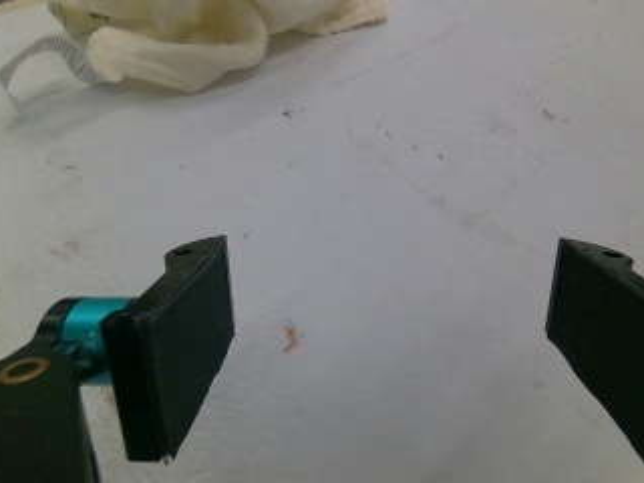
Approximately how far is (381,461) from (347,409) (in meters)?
0.019

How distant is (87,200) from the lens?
21.0 cm

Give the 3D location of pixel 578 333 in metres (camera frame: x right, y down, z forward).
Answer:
(0.052, 0.019, 0.086)

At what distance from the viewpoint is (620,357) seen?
0.240 ft

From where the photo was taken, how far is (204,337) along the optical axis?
87mm

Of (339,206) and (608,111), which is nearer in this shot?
(339,206)

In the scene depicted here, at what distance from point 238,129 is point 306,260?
3.97 inches

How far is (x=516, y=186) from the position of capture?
0.205m

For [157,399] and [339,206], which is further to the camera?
[339,206]

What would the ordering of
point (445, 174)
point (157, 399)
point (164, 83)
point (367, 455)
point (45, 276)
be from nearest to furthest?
1. point (157, 399)
2. point (367, 455)
3. point (45, 276)
4. point (445, 174)
5. point (164, 83)

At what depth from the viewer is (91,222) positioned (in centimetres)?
20.0

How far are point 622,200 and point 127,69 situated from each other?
0.276 m

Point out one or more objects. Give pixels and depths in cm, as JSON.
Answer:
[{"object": "small white label strip", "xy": [59, 49], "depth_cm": 29.9}, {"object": "cloth", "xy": [202, 35], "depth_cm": 26.3}]

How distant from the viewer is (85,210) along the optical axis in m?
0.205

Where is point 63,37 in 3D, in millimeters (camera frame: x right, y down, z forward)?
(-182, -145, 316)

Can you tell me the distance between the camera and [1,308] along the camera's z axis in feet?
0.561

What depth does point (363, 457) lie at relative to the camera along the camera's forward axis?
0.130 metres

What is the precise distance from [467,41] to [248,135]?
7.29 inches
